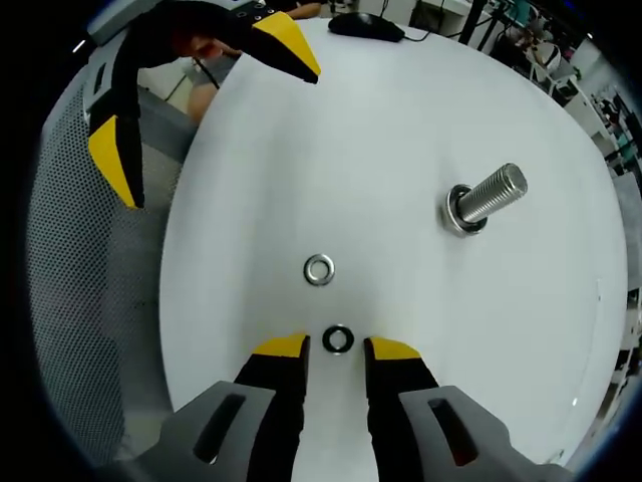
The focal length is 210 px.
- Give me the range from the camera to the dark washer at (337, 340). No need to be exact.
- Estimated at 5 inches.
- The dark washer at (337, 340) from the surface at (466, 363), distance? No need to be exact.
- It's about 4 inches.
- what depth is the bright washer at (318, 269) at
No need to be exact.
- Close to 5 inches.
- What distance is the surface at (263, 254) from the camera at? No need to be exact.
- I'd say 5 inches.
